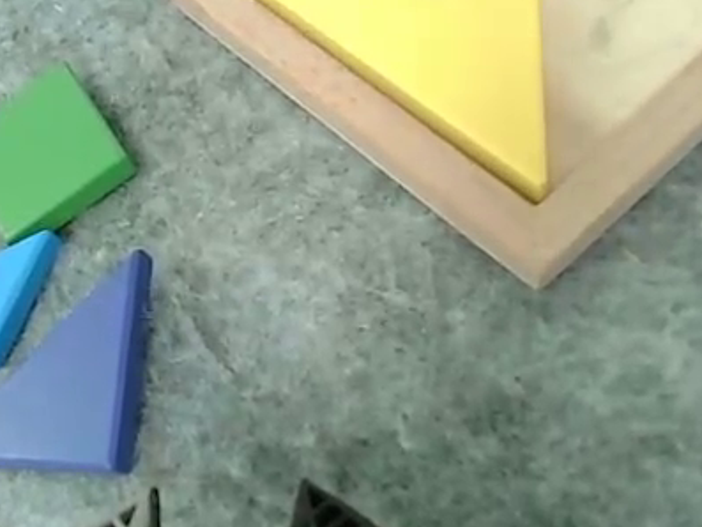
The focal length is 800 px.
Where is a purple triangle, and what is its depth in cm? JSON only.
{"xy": [71, 397], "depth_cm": 16.0}
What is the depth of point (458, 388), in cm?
14.5
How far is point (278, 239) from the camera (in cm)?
16.4
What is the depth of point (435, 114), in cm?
15.1
